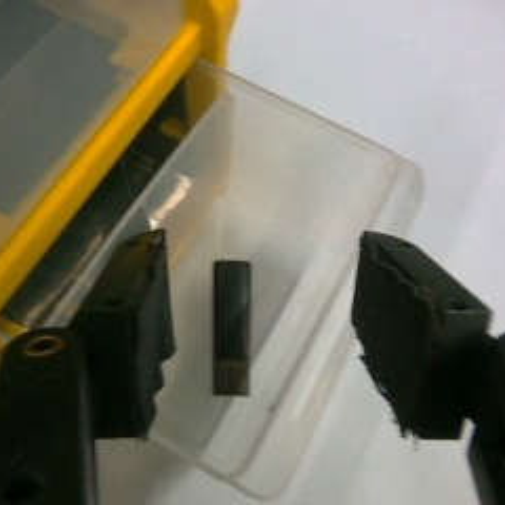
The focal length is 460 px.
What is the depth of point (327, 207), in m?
0.198
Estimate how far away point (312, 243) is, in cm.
25.4
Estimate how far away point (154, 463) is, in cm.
20.8
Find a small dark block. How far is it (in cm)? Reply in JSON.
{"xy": [232, 325], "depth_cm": 19.9}
